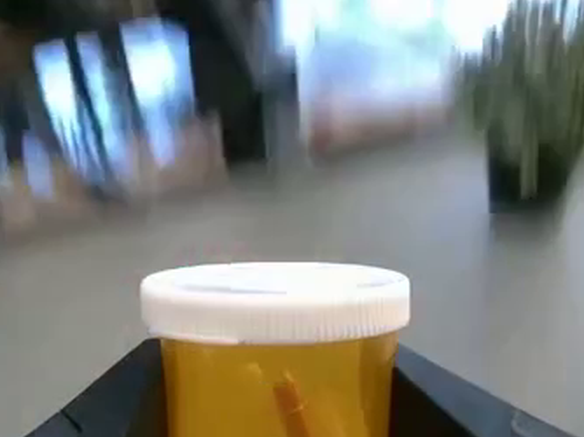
sideways offset the orange bottle at (278,423) vs gripper
Measure in centimetres. Tell me briefly.
Roughly 0.3 cm left.
